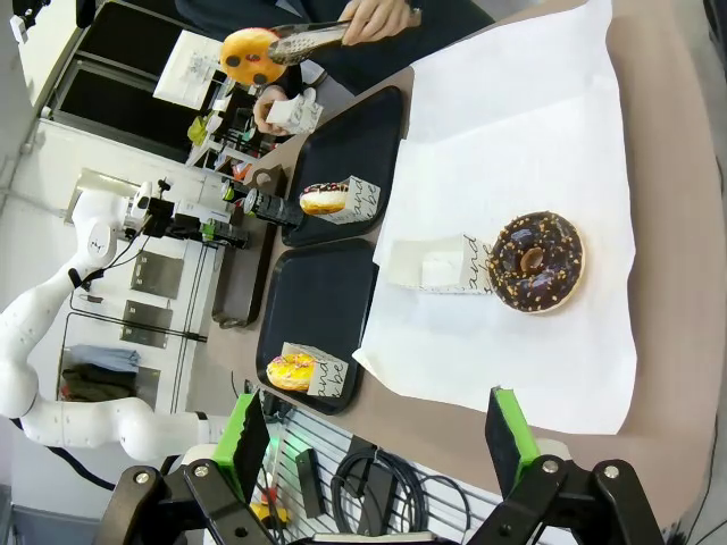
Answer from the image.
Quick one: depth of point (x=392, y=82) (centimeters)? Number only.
66.0
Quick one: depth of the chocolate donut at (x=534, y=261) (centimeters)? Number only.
34.2
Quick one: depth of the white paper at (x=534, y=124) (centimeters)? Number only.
39.2
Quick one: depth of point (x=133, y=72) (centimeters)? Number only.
343.0
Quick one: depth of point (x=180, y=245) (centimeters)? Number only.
383.4
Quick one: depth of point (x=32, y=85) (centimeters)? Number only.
261.2
